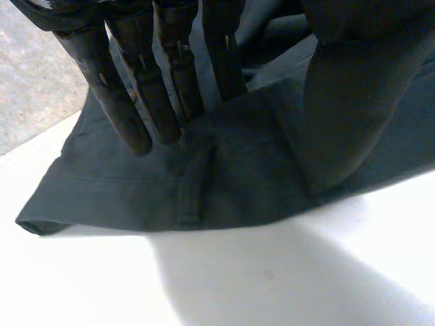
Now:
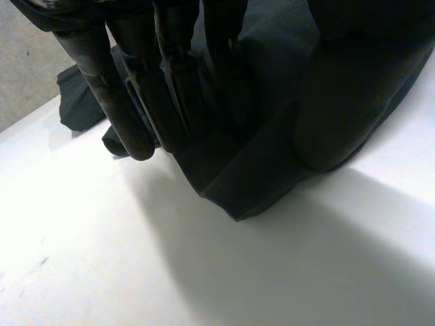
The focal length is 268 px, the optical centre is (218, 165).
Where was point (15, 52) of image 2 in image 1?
out of view
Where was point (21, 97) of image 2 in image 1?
out of view
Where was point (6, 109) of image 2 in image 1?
out of view
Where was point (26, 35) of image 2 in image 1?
out of view
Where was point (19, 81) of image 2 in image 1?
out of view
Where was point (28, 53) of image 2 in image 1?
out of view
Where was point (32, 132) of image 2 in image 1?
out of view
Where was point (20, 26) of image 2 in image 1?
out of view
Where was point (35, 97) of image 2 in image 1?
out of view
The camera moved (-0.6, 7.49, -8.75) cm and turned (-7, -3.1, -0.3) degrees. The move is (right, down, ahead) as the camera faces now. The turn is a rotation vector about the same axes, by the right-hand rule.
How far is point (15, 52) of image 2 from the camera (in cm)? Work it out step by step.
In image 1: out of view, so can't triangulate
Depth ≈ 56.6 cm
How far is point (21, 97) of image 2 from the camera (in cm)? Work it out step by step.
In image 1: out of view, so can't triangulate
Depth ≈ 59.9 cm
